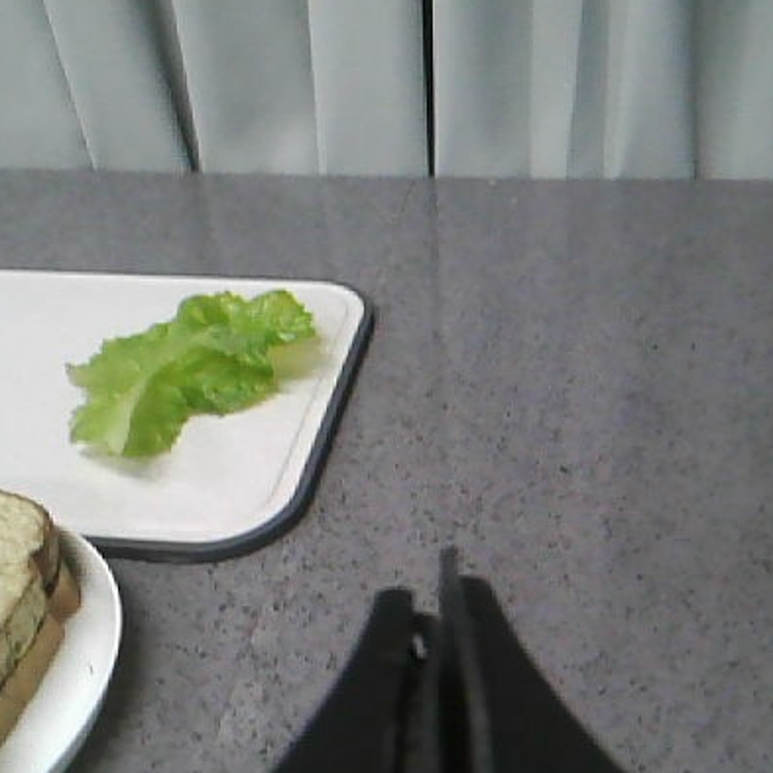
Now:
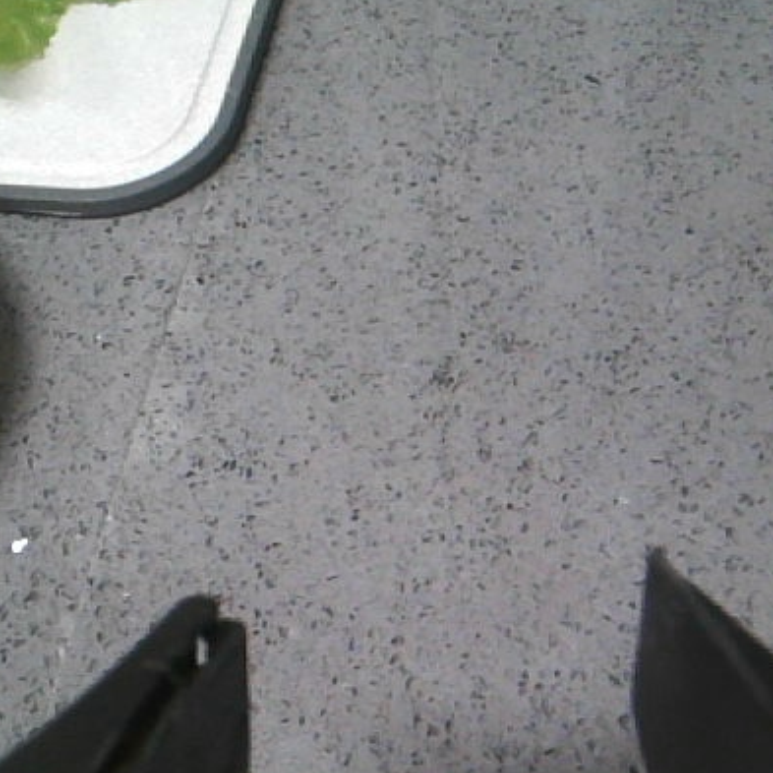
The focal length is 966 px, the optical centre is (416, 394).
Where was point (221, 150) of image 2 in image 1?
[295, 515]
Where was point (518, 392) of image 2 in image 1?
hidden
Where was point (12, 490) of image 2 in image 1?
[128, 762]
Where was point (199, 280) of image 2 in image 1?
[275, 608]
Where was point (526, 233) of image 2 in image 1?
[518, 576]
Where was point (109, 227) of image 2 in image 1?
[210, 569]
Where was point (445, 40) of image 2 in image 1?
[459, 442]
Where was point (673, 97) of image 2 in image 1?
[625, 483]
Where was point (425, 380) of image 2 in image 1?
hidden
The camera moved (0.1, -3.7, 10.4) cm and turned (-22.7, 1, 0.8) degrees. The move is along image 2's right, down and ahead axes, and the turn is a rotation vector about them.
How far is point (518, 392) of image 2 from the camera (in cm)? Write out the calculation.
Same point in image 1: hidden, so can't triangulate
Depth ~ 26.9 cm
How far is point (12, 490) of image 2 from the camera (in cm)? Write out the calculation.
Same point in image 1: (128, 762)
Lens distortion: small
Corrected for the turn = (128, 762) rotated by (22.7, -1, -0.8) degrees = (131, 367)
Shift in y = 367 - 490 = -123 px
Pixels from centre = 367 - 394 = -27 px
Depth = (focal length * move down - pixels from centre * move ahead) / shift = (966 * (-3.7) - (-27) * 10.4) / (-123) = (-3574.2 - (-280.8)) / (-123) = -3293.4 / (-123) = 26.8 cm
